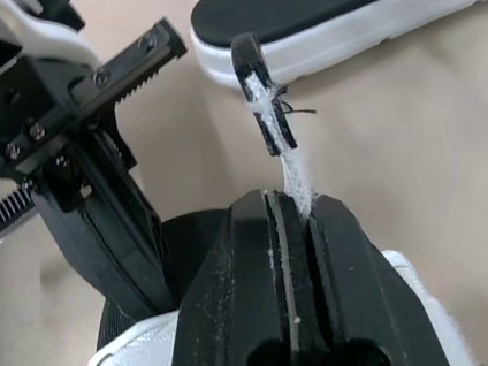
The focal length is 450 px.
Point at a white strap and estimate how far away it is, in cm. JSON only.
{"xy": [272, 117], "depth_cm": 7.8}
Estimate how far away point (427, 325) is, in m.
0.06
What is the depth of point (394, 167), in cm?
18.5
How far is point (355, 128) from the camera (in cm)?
20.2
